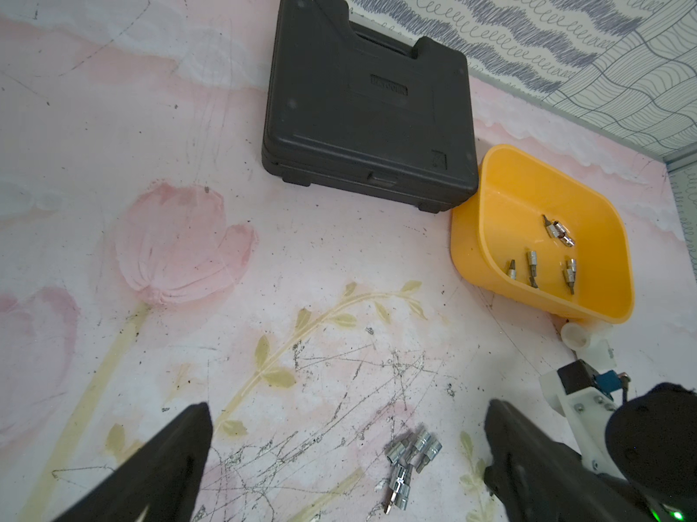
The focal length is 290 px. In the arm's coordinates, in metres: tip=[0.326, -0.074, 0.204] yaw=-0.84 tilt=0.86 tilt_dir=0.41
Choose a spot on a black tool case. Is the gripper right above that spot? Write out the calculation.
Black tool case: pixel (369, 122)
Where the gripper would land: (278, 384)
Gap right in the picture ~ 0.062 m
Gap up in the picture ~ 0.224 m
Picture right, in the arm's axes = (cos(yaw), sin(yaw)) = (cos(-0.84), sin(-0.84)) = (0.667, -0.745)
Picture up, in the arm's axes = (-sin(yaw), cos(yaw)) = (0.745, 0.667)
Move = gap right * picture right + gap up * picture up = 0.062 * (0.667, -0.745) + 0.224 * (0.745, 0.667) = (0.208, 0.103) m
Goal = tip + move = (0.326, -0.074) + (0.208, 0.103) = (0.534, 0.029) m
Length of the move = sqrt(0.208**2 + 0.103**2) = 0.232 m
Lined up (within 0.02 m)? 0.232 >= 0.02, so no
